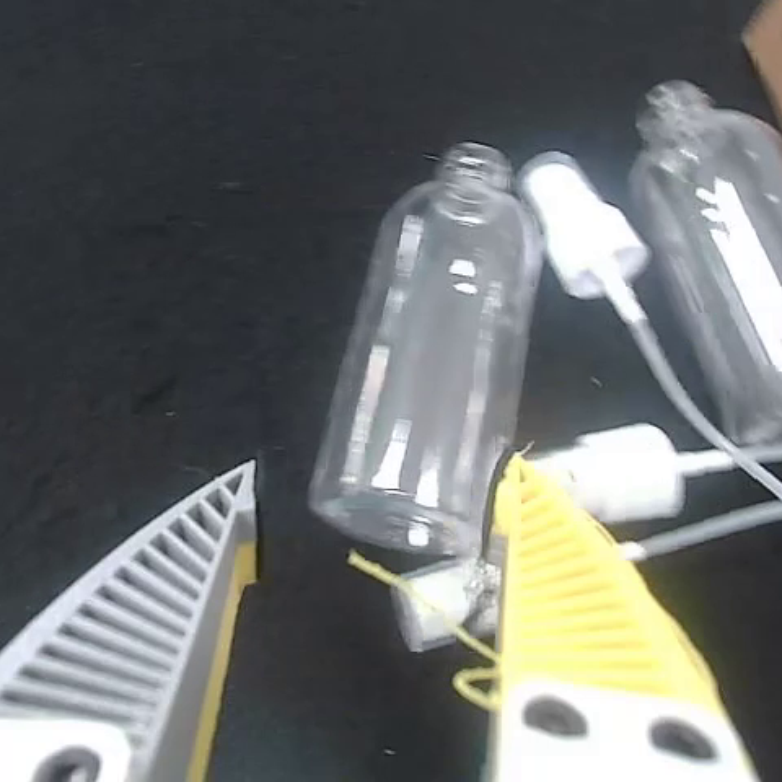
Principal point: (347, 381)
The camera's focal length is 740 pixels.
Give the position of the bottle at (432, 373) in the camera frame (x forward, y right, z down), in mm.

[181, 21, -1]

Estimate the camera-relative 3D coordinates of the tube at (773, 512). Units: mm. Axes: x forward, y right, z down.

[199, 114, 36]

